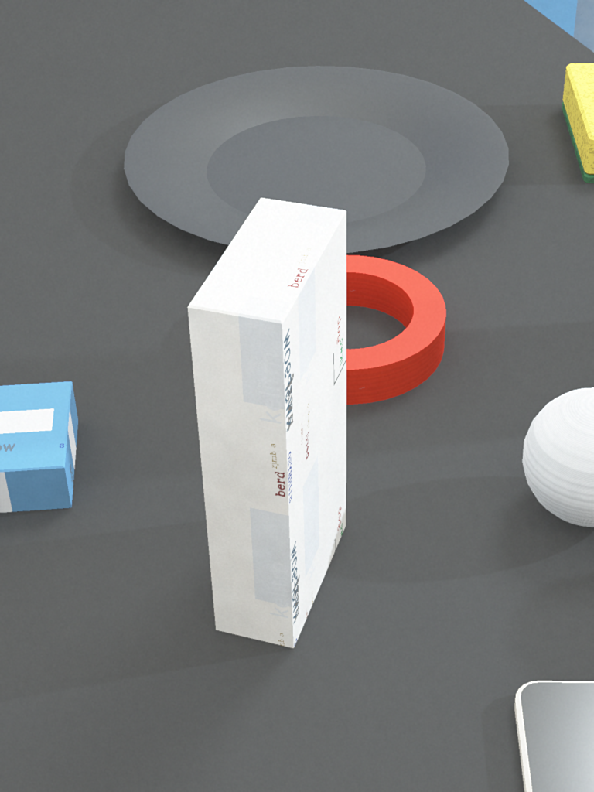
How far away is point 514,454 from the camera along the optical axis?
71.4 cm

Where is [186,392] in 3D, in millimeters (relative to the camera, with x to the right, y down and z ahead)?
(-62, -2, 760)

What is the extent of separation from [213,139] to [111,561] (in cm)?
41.1

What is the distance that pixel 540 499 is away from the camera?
0.655 meters

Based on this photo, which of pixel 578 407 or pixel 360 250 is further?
pixel 360 250

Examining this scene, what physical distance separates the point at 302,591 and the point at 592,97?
49.2 centimetres

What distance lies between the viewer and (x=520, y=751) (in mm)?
563

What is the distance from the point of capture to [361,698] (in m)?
0.592

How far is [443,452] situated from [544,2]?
256.3 centimetres

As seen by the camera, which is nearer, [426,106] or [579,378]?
[579,378]

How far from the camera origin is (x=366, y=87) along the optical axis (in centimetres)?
101.9

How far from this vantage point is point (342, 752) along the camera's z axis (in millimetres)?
570

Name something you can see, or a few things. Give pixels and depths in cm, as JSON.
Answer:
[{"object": "plate", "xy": [319, 153], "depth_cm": 96.0}]

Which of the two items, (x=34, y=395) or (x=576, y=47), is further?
(x=576, y=47)

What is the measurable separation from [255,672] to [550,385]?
10.03 inches

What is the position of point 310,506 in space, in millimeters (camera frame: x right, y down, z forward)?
(6, 48, 595)

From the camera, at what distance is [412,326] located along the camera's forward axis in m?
0.763

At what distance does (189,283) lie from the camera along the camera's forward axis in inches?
33.23
